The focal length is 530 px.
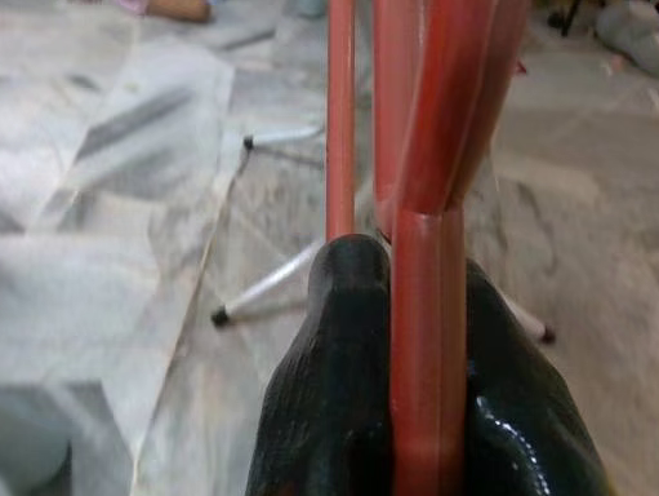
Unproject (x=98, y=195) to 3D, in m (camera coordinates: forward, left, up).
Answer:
(1.114, 0.477, 0.109)

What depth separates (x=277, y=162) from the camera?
3.992 ft

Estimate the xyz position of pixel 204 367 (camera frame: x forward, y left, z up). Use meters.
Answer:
(0.877, 0.203, -0.195)

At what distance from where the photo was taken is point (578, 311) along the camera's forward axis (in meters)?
0.98

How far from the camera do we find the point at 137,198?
1114 millimetres

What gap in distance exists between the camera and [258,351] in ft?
2.95

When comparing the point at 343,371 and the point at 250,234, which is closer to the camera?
the point at 343,371

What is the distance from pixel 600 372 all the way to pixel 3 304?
41.08 inches

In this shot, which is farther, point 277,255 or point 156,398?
point 277,255

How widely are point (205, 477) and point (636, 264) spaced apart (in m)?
0.93

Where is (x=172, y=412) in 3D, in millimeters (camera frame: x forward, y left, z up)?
(830, 241, -253)

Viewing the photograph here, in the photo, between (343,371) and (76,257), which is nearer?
(343,371)

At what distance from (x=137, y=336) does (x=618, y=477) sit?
0.80m

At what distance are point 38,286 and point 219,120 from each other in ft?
1.87

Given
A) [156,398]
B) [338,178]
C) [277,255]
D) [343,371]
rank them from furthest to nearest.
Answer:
[277,255]
[156,398]
[338,178]
[343,371]

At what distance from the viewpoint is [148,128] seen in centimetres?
127.0

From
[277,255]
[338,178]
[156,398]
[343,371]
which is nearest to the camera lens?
[343,371]

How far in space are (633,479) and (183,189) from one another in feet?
3.23

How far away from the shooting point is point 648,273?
1.06 m

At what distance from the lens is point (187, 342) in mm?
904

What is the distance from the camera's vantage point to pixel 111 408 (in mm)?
830

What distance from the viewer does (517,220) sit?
113.5 cm

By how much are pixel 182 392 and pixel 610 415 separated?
0.70 meters
